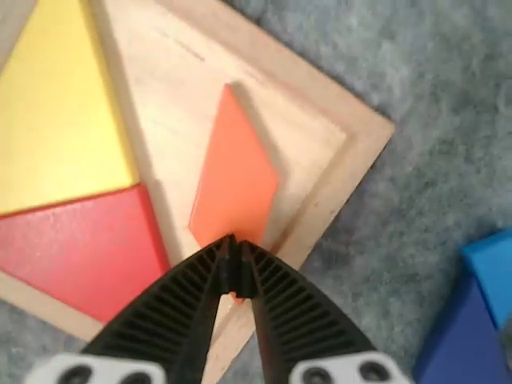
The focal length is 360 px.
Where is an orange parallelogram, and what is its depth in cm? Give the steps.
Position in the image: (236, 179)
Endpoints: (204, 162), (278, 181)
Size in pixels = √((278 − 204)² + (181 − 162)²) = 76 px
True size ≈ 2.6 cm
Distance = focal length × true size ÷ size in pixels = 360 × 2.6 ÷ 76 = 12.3 cm
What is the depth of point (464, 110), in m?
0.124
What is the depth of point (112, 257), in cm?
12.1
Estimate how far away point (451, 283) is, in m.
0.139
